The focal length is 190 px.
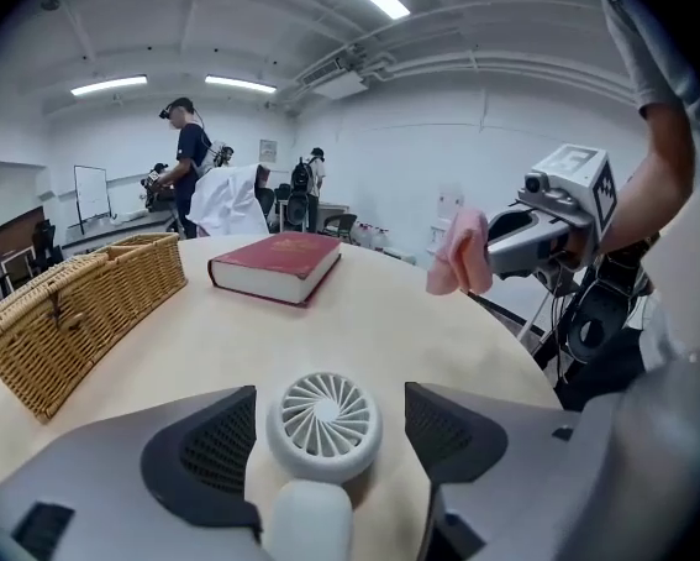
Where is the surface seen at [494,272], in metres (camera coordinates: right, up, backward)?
(0.141, 0.010, -0.161)

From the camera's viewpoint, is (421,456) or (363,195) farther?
(363,195)

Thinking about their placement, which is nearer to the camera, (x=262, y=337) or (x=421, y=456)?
(x=421, y=456)

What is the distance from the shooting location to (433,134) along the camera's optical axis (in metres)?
2.145

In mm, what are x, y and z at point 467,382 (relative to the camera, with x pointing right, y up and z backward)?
(132, -109, -173)

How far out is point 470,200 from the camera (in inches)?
80.95

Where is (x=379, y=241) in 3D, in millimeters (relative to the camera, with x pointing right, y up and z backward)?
(456, 599, -2856)

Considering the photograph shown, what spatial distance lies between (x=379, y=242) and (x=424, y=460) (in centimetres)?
290.3

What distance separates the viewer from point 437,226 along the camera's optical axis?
7.329ft

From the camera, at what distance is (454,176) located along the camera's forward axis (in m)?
2.123

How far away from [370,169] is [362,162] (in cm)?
25.7

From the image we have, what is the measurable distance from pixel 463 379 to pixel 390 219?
2.945 metres

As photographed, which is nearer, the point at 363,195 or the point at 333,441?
the point at 333,441

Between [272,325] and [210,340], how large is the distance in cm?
7.5

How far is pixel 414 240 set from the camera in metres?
2.672

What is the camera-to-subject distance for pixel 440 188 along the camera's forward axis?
2.105 meters

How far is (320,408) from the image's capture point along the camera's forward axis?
0.096 meters

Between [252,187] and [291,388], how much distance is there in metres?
1.001

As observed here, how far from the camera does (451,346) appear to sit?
0.228 metres

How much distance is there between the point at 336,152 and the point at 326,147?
1.157ft

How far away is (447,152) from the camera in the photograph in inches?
82.72

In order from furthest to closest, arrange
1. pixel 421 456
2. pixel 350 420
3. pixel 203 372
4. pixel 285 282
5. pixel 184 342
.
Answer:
pixel 285 282, pixel 184 342, pixel 203 372, pixel 350 420, pixel 421 456

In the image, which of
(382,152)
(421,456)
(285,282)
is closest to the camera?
(421,456)
